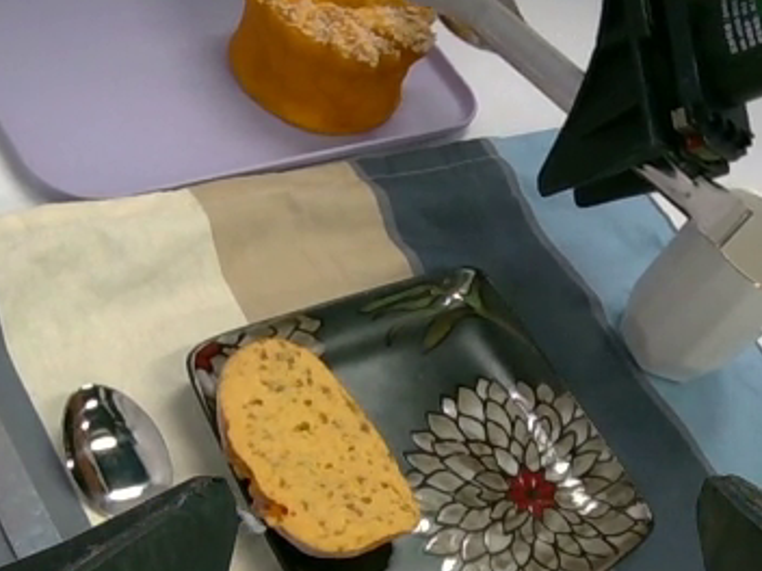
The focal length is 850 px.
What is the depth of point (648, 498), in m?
0.490
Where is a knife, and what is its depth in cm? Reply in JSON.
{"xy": [29, 528], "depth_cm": 34.7}
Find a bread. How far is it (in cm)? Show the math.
Pixel: (327, 485)
Edge pixels: (249, 344), (363, 553)
Apparent size = √((363 − 249)² + (553 − 344)²) = 238 px
Actual size ≈ 11.0 cm
Distance from the camera = focal length × actual size ÷ apparent size = 850 × 11.0 ÷ 238 = 39.3 cm
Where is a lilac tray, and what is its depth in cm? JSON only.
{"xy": [83, 24], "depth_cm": 50.2}
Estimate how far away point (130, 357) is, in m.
0.407
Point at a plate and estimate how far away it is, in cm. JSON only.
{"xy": [529, 500], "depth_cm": 45.2}
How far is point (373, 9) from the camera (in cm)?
49.9
